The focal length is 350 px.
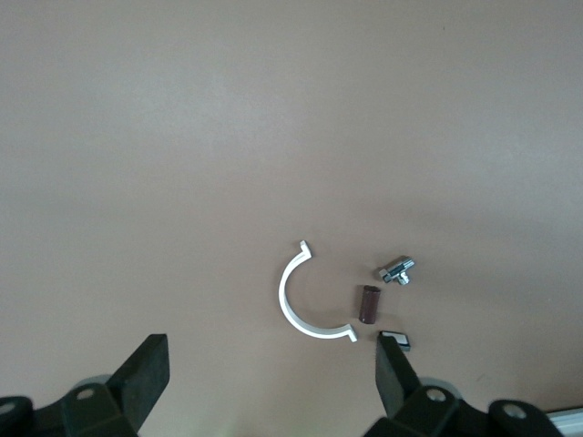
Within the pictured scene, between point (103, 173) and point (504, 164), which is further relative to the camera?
point (103, 173)

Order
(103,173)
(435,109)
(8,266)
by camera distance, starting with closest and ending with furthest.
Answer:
(435,109) < (103,173) < (8,266)

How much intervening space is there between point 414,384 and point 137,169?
2.001 feet

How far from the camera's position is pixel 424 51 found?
54.8cm

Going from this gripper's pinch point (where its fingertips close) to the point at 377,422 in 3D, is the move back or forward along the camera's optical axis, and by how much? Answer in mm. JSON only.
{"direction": "back", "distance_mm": 72}

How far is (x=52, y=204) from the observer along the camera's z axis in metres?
0.64

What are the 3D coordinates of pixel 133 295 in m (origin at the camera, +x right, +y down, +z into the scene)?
(-0.303, 0.137, 0.660)

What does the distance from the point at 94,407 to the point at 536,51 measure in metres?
0.69

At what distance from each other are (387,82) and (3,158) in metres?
0.68

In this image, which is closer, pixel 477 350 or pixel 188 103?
pixel 188 103

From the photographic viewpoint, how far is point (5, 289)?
0.68 m

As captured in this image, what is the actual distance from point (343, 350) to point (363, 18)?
56.3 centimetres

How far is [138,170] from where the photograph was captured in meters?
0.62

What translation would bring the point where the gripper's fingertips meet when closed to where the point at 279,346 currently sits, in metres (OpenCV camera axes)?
(-0.018, 0.169, 0.494)

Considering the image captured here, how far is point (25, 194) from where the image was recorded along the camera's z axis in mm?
638

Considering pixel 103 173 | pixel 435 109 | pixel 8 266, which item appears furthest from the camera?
pixel 8 266

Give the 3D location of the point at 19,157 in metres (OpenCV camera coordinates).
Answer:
(-0.492, -0.117, 0.626)

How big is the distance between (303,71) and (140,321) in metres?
0.54

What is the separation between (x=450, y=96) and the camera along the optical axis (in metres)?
0.56

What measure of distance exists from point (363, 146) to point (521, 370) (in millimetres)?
496

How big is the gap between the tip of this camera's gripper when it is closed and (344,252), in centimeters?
46.3

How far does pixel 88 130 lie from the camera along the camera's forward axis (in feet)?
2.00

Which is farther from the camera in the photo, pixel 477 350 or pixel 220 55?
pixel 477 350

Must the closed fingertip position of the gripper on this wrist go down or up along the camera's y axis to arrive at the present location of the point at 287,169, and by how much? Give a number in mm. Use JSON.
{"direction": "up", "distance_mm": 151}

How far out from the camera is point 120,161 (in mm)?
615

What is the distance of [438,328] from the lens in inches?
24.78

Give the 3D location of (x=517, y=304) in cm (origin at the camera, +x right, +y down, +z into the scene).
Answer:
(39.0, 14.4, 61.2)
